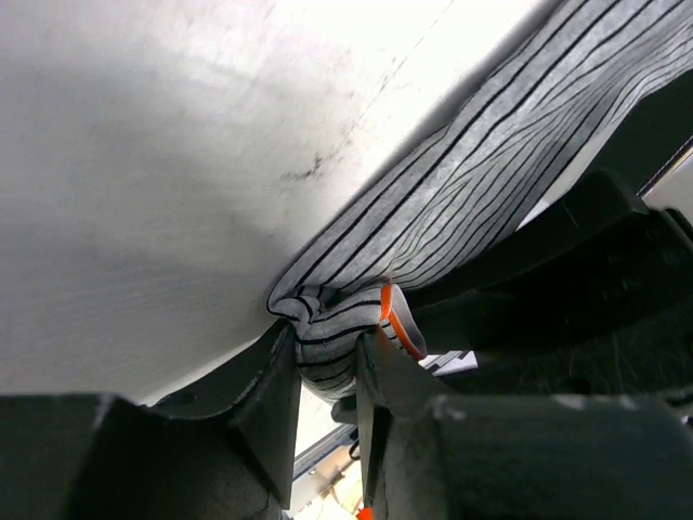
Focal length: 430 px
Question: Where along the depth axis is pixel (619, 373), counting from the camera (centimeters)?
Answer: around 12.0 cm

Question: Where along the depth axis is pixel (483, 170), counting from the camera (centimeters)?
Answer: around 13.7 cm

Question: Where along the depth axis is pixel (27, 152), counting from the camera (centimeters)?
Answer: around 5.5 cm

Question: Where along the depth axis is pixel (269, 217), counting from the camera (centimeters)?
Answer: around 10.3 cm

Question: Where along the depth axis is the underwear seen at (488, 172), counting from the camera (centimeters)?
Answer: around 14.0 cm

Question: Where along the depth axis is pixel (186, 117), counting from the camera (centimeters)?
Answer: around 6.8 cm

